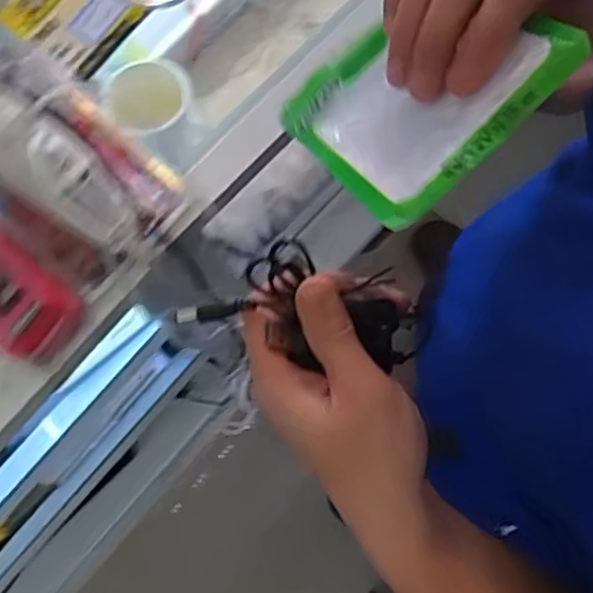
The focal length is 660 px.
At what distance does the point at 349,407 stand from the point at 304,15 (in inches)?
20.54

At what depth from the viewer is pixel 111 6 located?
1.462 ft

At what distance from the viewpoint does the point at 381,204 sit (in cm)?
27.1

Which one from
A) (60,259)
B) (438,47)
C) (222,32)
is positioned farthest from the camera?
(222,32)

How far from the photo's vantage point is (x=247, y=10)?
2.265 ft

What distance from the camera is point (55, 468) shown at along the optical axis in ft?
2.894

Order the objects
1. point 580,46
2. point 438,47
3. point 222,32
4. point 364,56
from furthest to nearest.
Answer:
point 222,32 → point 364,56 → point 438,47 → point 580,46

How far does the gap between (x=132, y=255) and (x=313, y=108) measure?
14.9cm

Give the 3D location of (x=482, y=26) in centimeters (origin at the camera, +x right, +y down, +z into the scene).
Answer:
(7.3, -10.6, 25.6)

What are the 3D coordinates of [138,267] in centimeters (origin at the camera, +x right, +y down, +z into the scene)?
(-9.8, -1.8, 41.1)

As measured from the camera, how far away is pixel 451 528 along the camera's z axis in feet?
1.041

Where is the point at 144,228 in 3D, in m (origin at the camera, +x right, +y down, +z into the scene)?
(-0.094, -0.042, 0.408)

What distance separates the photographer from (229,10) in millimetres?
684

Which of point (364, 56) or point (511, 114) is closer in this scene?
point (511, 114)

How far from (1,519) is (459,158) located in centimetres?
82.8

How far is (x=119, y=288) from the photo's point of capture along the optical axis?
1.344ft

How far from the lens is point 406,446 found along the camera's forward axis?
0.298 meters

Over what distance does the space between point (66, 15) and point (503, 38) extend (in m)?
0.315

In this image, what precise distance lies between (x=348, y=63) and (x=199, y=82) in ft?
1.225

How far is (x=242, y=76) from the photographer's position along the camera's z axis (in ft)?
2.238

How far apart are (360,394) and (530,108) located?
0.138m

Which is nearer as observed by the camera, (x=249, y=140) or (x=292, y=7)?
(x=249, y=140)

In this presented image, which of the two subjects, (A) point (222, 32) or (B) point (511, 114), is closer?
(B) point (511, 114)
